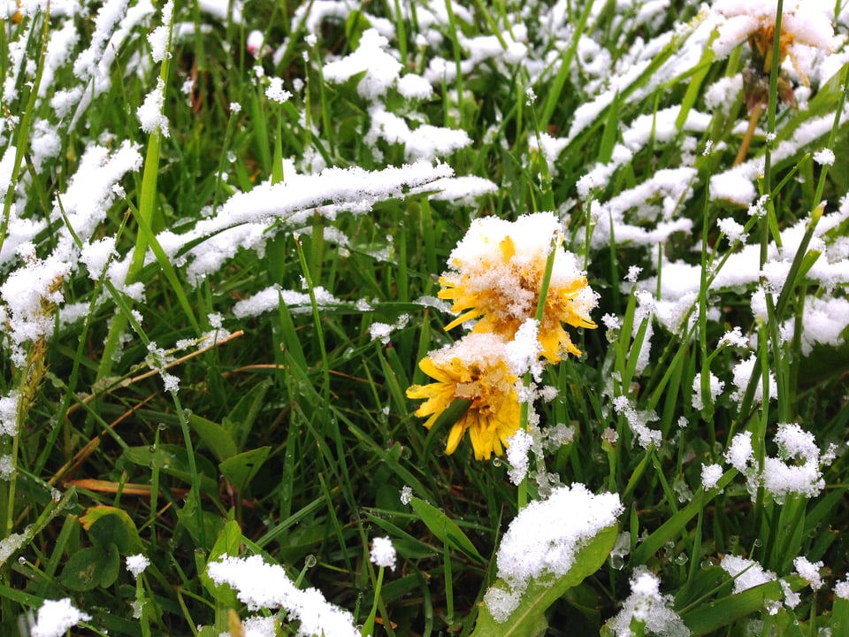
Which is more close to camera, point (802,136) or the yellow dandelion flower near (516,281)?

Of the yellow dandelion flower near (516,281) and point (802,136), the one nearer the lens is the yellow dandelion flower near (516,281).

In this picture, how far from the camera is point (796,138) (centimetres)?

From the lens, point (796,138) is about 38.7cm away.

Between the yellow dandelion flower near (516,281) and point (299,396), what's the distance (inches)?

The Euclidean distance from the yellow dandelion flower near (516,281) to point (299,396) measures 3.2in.

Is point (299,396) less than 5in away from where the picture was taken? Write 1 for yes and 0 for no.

0

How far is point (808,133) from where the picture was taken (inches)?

In this image, the depth of point (808,133) is roughly 15.1in.

